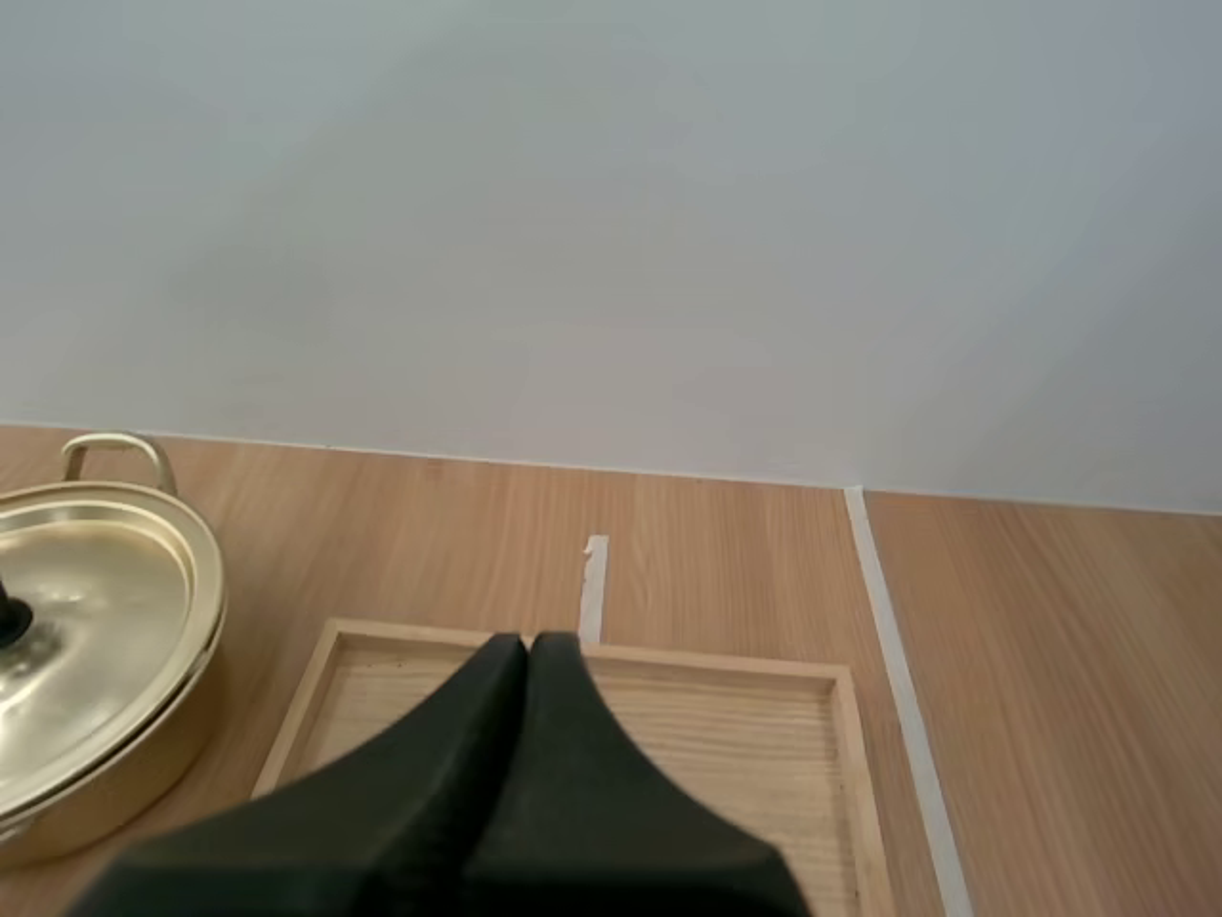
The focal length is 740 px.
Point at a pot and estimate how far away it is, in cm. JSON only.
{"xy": [96, 633], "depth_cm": 30.0}
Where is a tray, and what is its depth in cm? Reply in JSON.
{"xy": [802, 673], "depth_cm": 35.8}
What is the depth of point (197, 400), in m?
0.476
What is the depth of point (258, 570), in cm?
41.8
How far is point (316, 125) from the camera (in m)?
0.348
